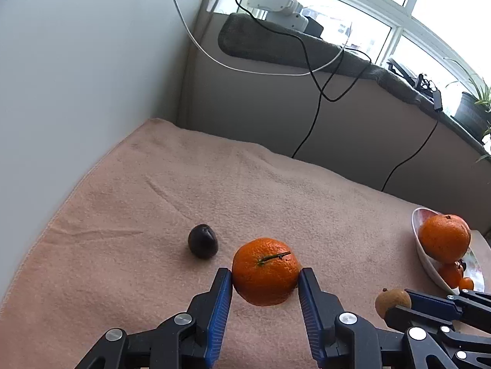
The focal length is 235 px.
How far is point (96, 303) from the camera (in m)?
0.12
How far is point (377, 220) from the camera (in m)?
0.30
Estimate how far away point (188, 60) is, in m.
0.36
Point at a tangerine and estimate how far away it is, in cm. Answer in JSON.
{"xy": [266, 271], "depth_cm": 10.9}
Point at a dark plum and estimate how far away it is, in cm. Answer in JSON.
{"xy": [202, 242], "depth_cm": 17.7}
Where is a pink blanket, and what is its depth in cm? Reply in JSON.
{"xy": [117, 189], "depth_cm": 19.7}
